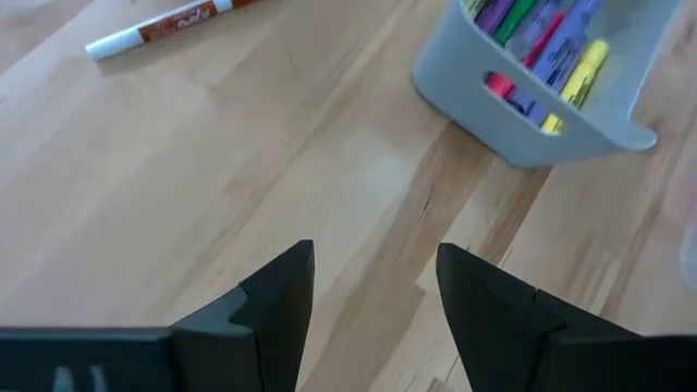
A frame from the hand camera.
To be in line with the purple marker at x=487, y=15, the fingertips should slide 9 cm to the right.
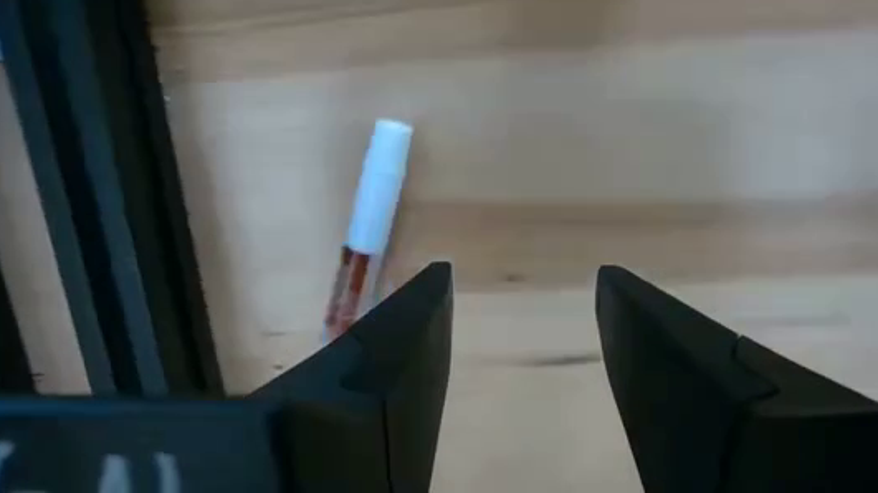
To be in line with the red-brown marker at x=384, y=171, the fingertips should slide 3 cm to the left.
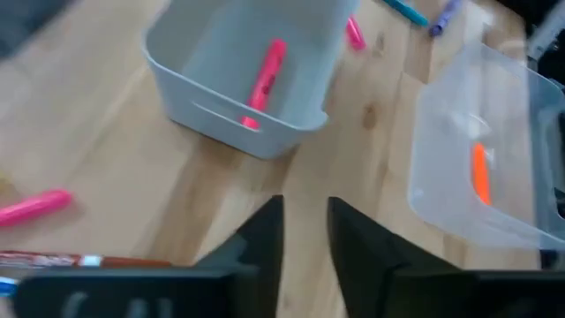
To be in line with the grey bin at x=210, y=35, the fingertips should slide 9 cm to the left.
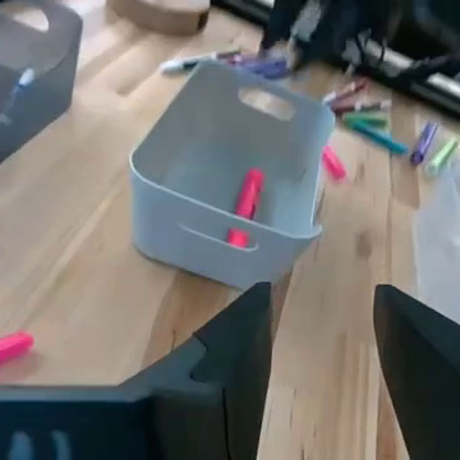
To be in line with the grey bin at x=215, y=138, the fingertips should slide 9 cm to the left.
